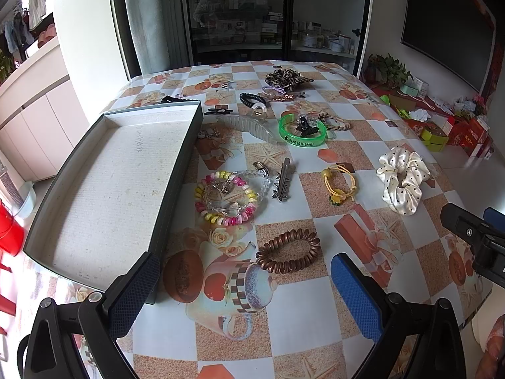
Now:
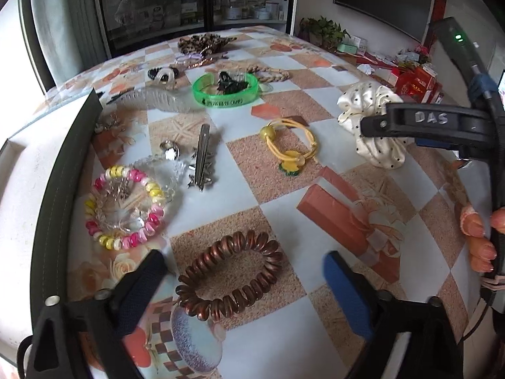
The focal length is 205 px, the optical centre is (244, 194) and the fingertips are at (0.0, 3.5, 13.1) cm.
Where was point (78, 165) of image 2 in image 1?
[187, 160]
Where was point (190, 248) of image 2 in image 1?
[267, 233]
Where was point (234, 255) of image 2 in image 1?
[294, 242]
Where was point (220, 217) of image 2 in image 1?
[289, 220]
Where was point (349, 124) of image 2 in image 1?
[383, 177]
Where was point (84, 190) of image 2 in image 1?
[190, 179]
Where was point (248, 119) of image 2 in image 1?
[315, 159]
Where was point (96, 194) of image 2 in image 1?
[205, 186]
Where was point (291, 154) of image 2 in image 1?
[338, 191]
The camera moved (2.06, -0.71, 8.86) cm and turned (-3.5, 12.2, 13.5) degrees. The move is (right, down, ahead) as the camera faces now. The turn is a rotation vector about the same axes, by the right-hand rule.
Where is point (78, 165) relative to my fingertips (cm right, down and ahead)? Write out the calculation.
Match in image 1: (187, 160)
Lens distortion: too large to triangulate
Depth: about 14.5 cm
Right of the camera: about -15.8 cm
Down from the camera: about -2.8 cm
Offset = (right, down, depth) - fingertips = (-15.8, -2.8, 14.5) - (0.0, 3.5, 13.1) = (-15.8, -6.3, 1.4) cm
Between the fingers? no
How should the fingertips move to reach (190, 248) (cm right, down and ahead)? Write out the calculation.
Match in image 1: (267, 233)
Lens distortion: too large to triangulate
Depth: about 12.0 cm
Right of the camera: about -3.3 cm
Down from the camera: about 3.3 cm
Offset = (right, down, depth) - fingertips = (-3.3, 3.3, 12.0) - (0.0, 3.5, 13.1) = (-3.3, -0.2, -1.1) cm
Between the fingers? maybe
